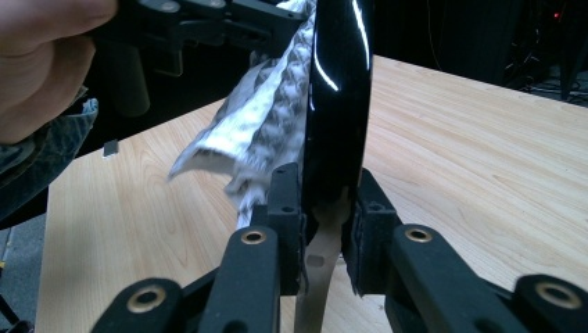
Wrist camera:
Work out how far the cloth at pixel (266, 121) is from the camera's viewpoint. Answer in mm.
Roughly 137 millimetres from the viewpoint.

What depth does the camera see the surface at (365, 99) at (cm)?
The surface at (365, 99) sits about 7.1 centimetres away.

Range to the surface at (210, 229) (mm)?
About 302 millimetres from the camera.

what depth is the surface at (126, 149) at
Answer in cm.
About 46.7 centimetres.

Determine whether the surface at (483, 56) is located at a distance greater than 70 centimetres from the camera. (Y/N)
Y

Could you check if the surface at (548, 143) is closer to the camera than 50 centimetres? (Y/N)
Y

